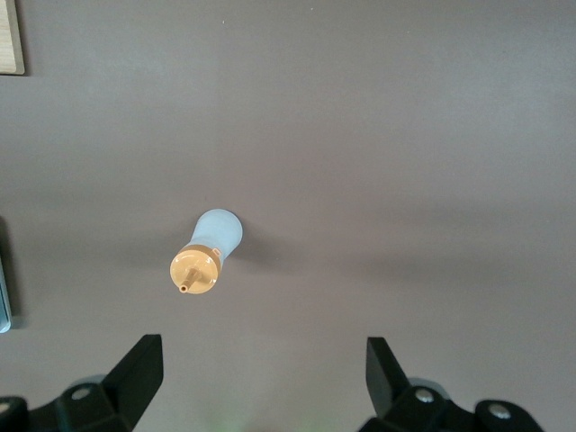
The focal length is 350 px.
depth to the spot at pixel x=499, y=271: 539 mm
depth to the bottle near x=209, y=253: 381 mm
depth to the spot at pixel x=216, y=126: 495 mm
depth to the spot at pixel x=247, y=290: 561 mm
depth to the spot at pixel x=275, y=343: 585 mm
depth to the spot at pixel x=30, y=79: 486 mm
